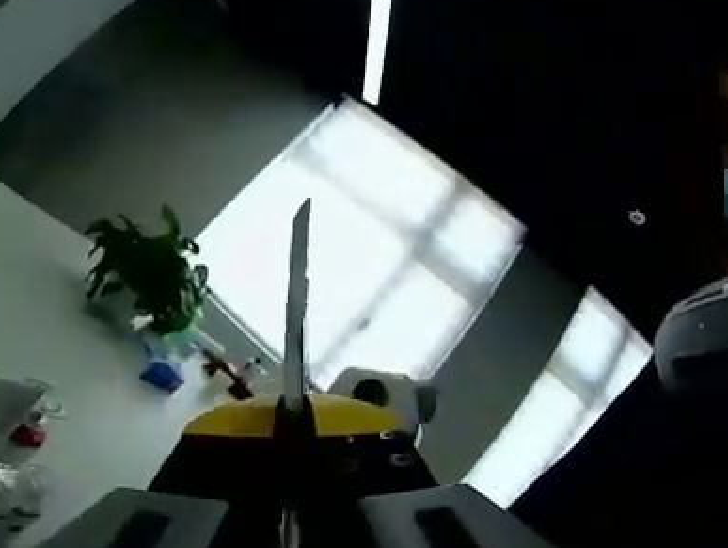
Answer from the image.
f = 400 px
Q1. Is the camera more than 1.1 m away from point 119,8?
a. Yes
b. No
A1. a

Q2. Is the camera more than 5.6 m away from point 501,362?
a. Yes
b. No
A2. b

Q3. Is the camera more than 5 m away from point 486,398?
a. Yes
b. No
A3. b

Q4. Is the camera more than 1 m away from point 130,19?
a. Yes
b. No
A4. a

Q5. Is the camera more than 2 m away from point 431,176?
a. No
b. Yes
A5. b

Q6. Is the camera more than 2 m away from point 516,298?
a. Yes
b. No
A6. a

